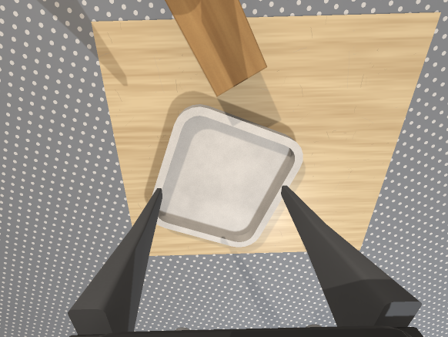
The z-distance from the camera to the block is 0.141 m.
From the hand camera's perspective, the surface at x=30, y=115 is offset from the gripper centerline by 0.031 m up.
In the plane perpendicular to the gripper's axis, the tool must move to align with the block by 0.005 m to the left and 0.096 m up.
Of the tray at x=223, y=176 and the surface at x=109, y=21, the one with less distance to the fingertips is the tray.
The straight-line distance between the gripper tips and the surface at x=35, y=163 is 0.192 m.
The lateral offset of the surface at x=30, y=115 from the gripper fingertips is 0.166 m to the left.
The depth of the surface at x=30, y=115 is 0.196 m.
